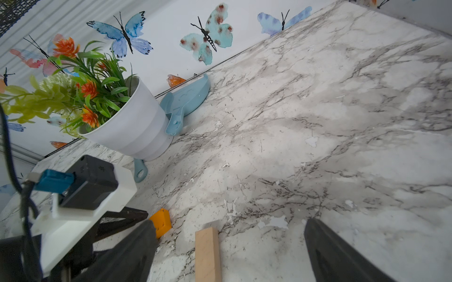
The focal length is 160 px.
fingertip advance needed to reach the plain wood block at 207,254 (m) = 0.04
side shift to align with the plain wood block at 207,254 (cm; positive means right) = -2
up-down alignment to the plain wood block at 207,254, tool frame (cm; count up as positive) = -10
